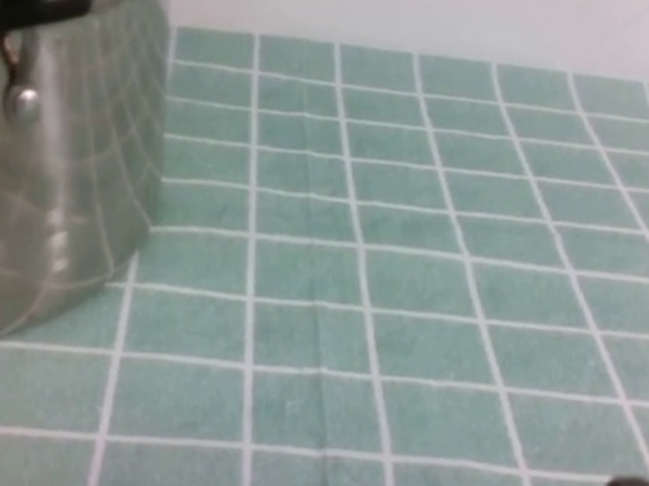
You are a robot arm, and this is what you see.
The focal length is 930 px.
(1) The point at 20,456 closer than the point at 122,169?
Solution: yes
(2) From the camera's point of view, is the point at 266,159 more than 200 mm away?
Solution: yes
(3) Estimate depth: the point at 76,143.
Solution: approximately 304 mm
(4) Give me the depth of the point at 602,48.
Solution: approximately 594 mm
